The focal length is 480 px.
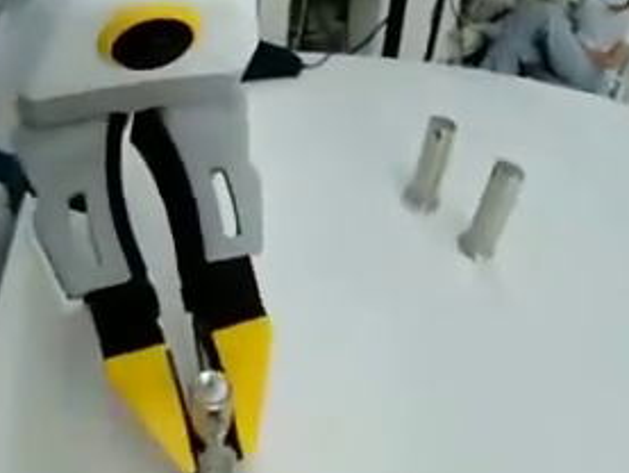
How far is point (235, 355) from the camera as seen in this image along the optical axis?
152 mm

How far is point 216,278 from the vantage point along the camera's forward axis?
0.511 feet

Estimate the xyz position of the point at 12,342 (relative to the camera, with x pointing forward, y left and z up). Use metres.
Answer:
(0.200, 0.148, -0.049)

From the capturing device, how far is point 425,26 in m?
1.95

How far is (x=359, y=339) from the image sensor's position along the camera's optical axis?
0.776 ft

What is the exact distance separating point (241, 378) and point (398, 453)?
86mm

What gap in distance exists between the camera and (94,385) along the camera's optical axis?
192 mm

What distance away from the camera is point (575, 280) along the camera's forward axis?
30.6 centimetres

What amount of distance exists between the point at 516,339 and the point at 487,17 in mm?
2213

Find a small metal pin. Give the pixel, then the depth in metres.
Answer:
(210,396), 0.129 metres

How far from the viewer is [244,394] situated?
15.1 cm

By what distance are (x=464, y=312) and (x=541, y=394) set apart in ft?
0.21

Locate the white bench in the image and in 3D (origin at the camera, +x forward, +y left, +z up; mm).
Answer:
[609, 421], at (219, -170, -92)

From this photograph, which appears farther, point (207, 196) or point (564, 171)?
point (564, 171)

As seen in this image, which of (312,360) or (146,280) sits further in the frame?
(312,360)

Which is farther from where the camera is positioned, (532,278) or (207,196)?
(532,278)

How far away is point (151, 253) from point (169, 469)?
0.430 ft

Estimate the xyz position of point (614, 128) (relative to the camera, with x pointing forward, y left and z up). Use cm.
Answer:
(60.5, -44.8, 17.5)

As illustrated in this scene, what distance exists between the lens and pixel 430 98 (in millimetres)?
503
